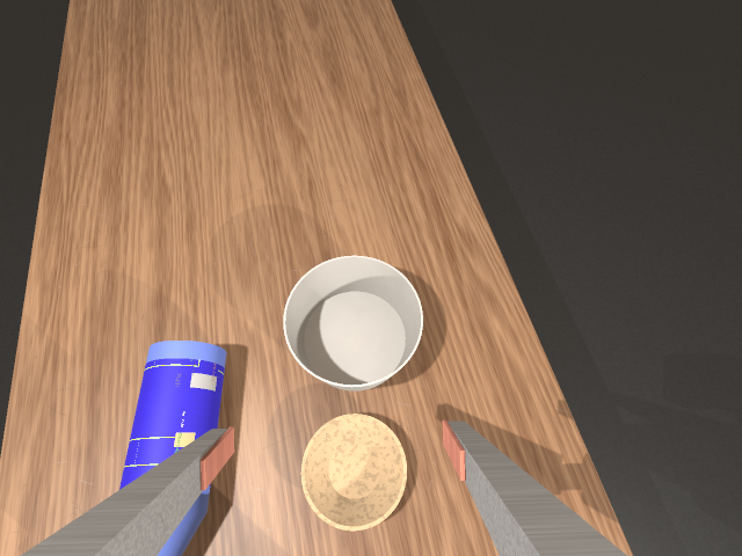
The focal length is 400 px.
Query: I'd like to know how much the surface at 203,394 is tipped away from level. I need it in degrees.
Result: 54 deg
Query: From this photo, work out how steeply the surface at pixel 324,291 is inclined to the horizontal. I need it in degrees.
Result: 82 deg
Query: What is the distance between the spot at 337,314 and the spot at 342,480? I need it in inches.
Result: 5.9 in
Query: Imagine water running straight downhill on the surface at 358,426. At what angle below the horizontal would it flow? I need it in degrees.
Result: 46 deg
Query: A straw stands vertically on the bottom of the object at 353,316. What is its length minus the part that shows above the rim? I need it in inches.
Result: 2.3 in
